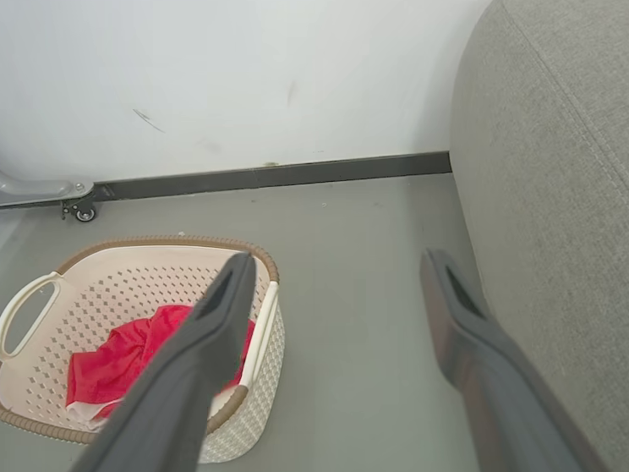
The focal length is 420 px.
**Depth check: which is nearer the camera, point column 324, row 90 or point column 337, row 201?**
point column 324, row 90

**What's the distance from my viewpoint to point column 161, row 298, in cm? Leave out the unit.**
58.9

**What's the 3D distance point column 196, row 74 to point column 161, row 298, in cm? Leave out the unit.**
34.0

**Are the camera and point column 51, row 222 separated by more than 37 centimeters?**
Yes

